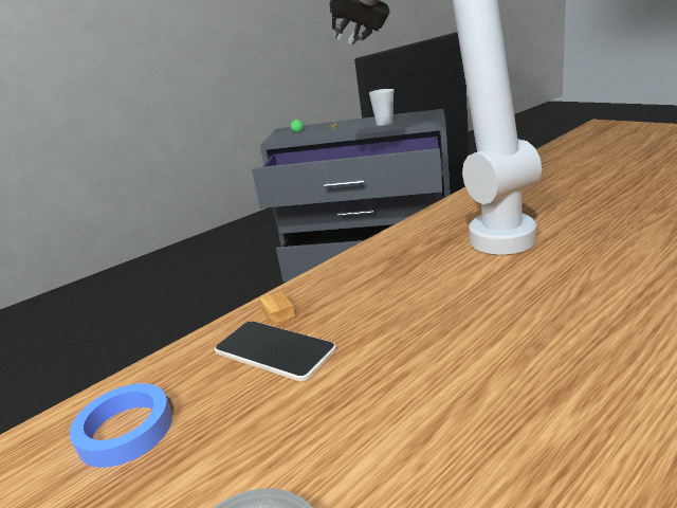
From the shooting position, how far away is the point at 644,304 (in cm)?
68.0

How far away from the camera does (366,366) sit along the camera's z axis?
25.57 inches

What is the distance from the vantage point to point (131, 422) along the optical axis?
0.620 m

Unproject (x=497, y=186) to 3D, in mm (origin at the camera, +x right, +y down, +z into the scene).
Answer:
(235, -99, 793)

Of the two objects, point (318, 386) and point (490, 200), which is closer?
point (318, 386)

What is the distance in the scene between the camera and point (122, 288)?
8.745ft

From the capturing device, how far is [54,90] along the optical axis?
8.337 ft

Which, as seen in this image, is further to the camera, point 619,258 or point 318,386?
point 619,258

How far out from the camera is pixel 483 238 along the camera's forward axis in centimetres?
85.0

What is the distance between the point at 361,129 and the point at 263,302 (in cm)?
107.5

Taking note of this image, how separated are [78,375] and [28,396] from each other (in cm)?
17.8

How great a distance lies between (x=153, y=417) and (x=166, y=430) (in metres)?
0.023

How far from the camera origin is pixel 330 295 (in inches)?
32.12

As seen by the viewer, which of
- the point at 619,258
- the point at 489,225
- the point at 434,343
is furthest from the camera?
the point at 489,225

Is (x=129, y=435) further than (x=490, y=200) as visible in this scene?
No

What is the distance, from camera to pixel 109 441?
1.842ft

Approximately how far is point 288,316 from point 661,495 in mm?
485

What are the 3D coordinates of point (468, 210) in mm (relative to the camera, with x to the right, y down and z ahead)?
(249, -85, 1034)

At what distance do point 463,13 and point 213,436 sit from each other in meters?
0.647

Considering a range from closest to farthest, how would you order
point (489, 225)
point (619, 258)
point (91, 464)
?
point (91, 464), point (619, 258), point (489, 225)

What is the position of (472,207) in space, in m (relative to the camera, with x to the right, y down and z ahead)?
(0.259, -0.089, 1.040)

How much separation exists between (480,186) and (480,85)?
0.150m

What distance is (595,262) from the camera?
0.789 metres
